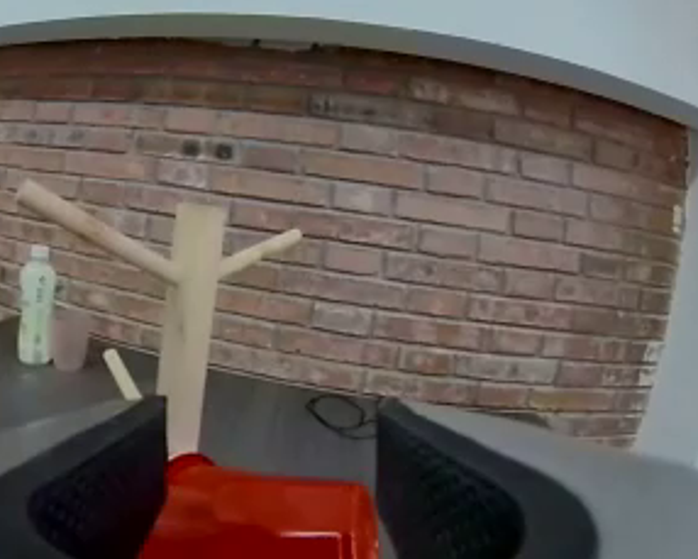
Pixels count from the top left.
(1) How far does the camera sit from the point at (x=496, y=372)?
Solution: 77.4 cm.
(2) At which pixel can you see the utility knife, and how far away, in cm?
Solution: I can't spot any utility knife.
(3) How much farther off is the point at (x=330, y=472) than the tree at pixel (x=191, y=291)?
Solution: 36.2 cm.
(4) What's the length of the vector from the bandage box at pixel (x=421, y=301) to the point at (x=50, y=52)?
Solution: I can't find the bandage box in this picture.
